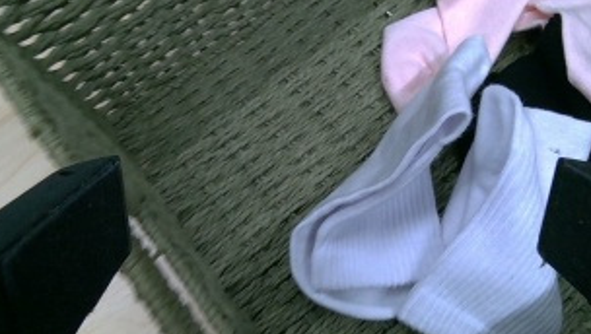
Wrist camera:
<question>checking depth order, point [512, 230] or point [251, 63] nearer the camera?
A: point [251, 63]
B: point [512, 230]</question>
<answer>B</answer>
